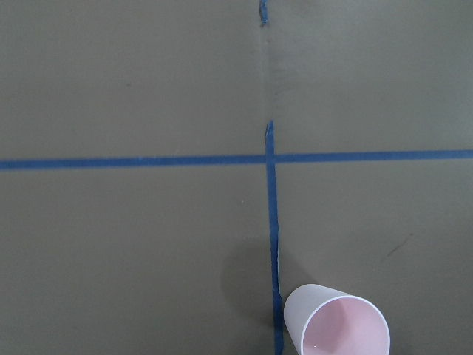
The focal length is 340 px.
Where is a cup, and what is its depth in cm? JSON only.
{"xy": [330, 310], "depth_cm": 30.2}
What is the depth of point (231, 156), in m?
0.29
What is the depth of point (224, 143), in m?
0.29
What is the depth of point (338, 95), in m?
0.31
